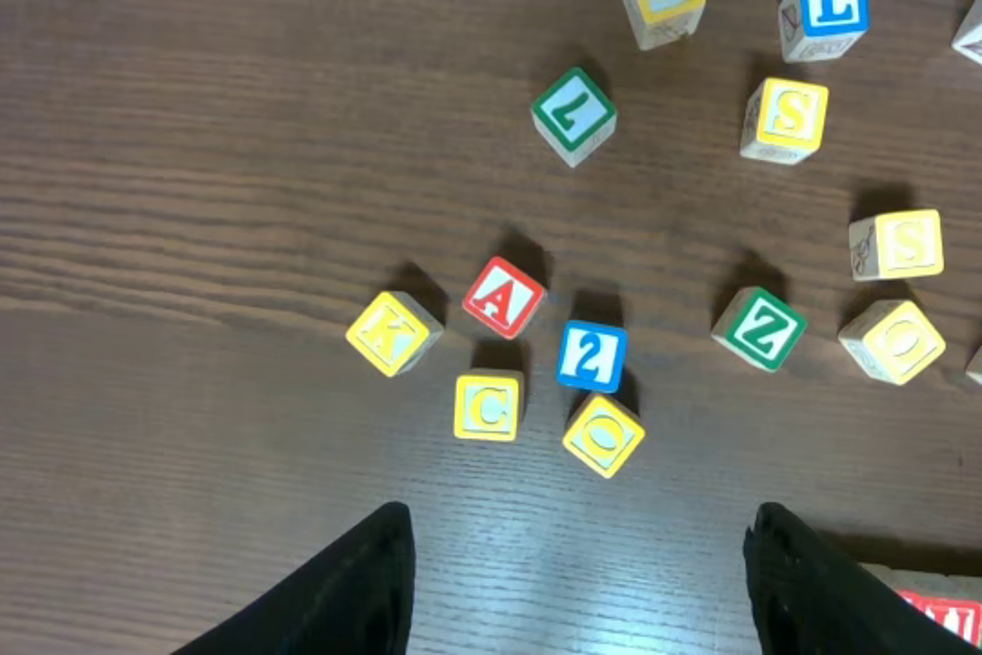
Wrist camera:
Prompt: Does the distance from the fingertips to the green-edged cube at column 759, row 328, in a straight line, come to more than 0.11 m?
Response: Yes

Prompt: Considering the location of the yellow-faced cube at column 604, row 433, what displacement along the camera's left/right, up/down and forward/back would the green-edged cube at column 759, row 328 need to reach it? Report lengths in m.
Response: 0.072 to the left / 0.050 down / 0.004 forward

